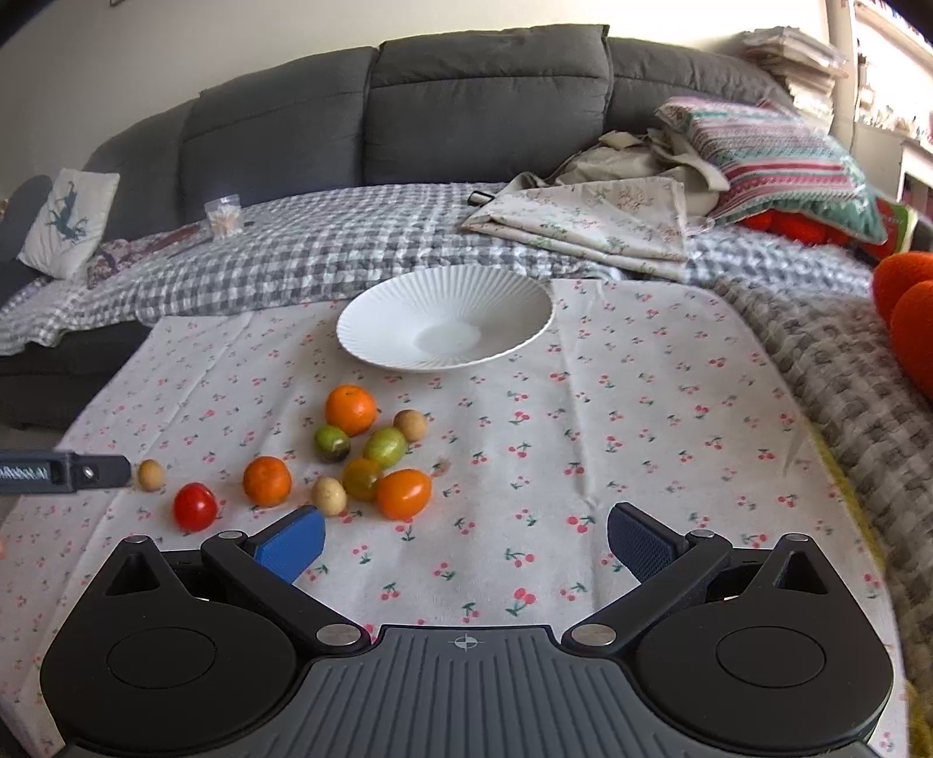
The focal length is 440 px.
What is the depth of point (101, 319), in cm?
59.9
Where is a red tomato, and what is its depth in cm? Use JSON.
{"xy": [196, 504], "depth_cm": 27.1}
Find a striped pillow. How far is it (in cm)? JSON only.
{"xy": [775, 161], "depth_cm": 49.1}
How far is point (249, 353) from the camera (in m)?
0.48
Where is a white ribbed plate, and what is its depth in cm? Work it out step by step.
Position in the image: (452, 316)
Edges: (337, 332), (552, 303)
Span in pixels = √((552 - 337)² + (332 - 303)²) = 217 px
True span ≈ 21.7 cm
Depth = focal length × true span / span in pixels = 440 × 21.7 / 217 = 44.0 cm
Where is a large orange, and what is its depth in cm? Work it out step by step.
Position in the image: (351, 409)
Edges: (328, 396), (373, 422)
Span in pixels = √((373 - 328)² + (422 - 396)²) = 52 px
True span ≈ 4.3 cm
Depth = focal length × true span / span in pixels = 440 × 4.3 / 52 = 36.4 cm
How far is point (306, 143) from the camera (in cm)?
91.6
